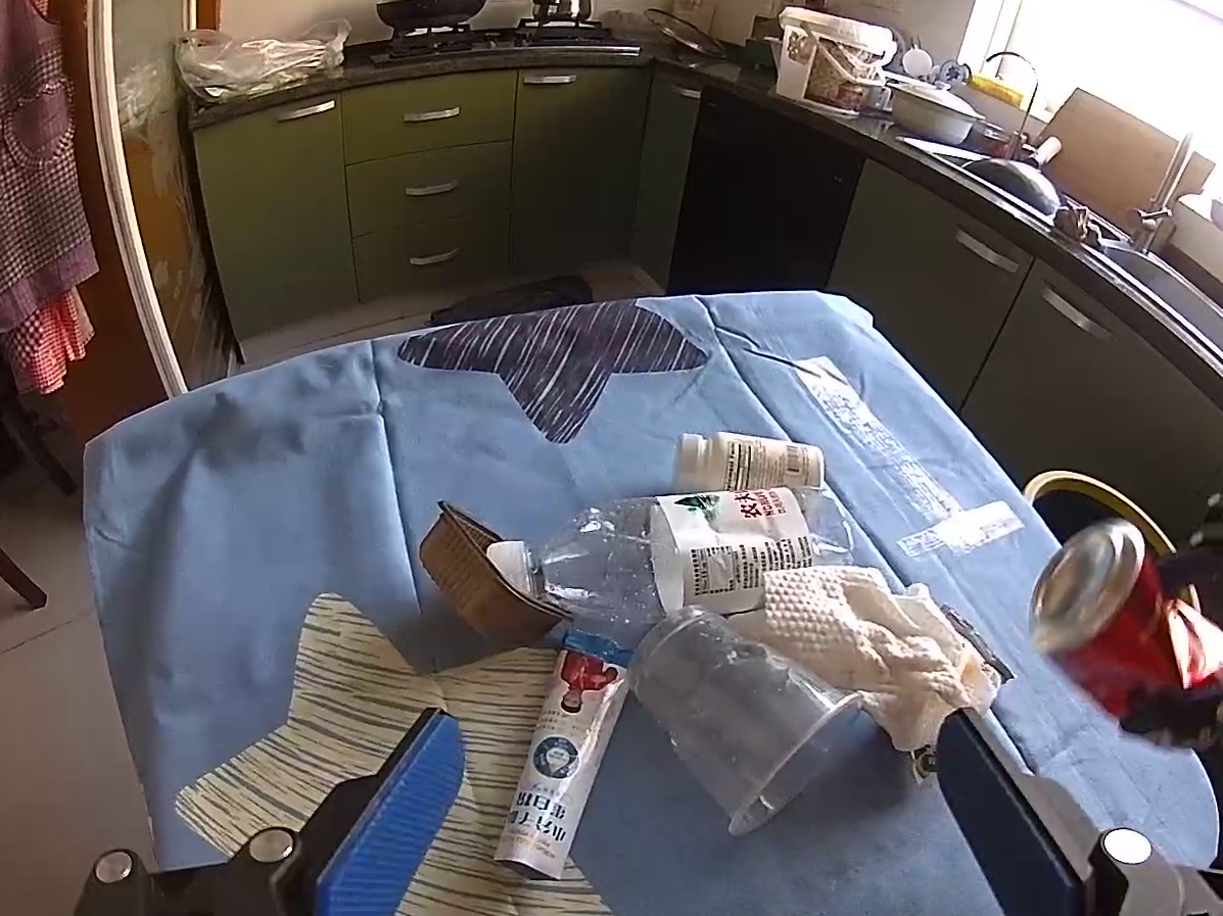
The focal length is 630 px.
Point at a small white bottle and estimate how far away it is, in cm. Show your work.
Position in the image: (751, 463)
Endpoints: (675, 463), (823, 459)
Size in the image = sqrt((823 - 675)**2 + (463 - 459)**2) = 148 px
Actual size ~ 8.5 cm
Distance from the camera = focal length * actual size / size in the image = 630 * 8.5 / 148 = 36.2 cm
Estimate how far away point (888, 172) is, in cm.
94.9
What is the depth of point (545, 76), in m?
1.30
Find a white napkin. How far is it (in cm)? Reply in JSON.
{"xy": [868, 646], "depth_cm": 27.1}
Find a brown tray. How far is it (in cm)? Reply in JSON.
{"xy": [480, 575], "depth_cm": 25.6}
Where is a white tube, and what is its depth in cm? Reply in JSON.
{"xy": [557, 764], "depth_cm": 24.4}
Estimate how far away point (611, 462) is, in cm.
39.3
